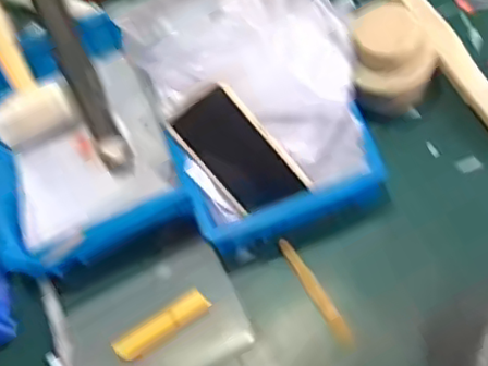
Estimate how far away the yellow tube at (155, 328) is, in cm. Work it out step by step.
Endpoints: (117, 355), (205, 297)
Real span ≈ 11.1 cm
Span in pixels = √((205 - 117)² + (355 - 297)²) = 105 px
Focal length ≈ 680 px
Distance from the camera = focal length · real span / span in pixels = 680 · 11.1 / 105 = 71.9 cm
